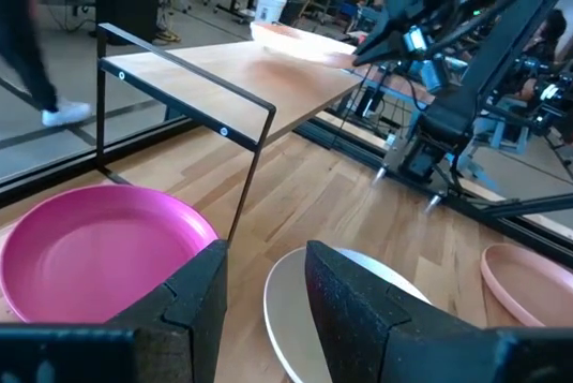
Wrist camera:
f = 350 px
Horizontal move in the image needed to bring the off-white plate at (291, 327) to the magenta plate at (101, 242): left.
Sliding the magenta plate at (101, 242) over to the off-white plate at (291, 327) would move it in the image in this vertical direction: down.
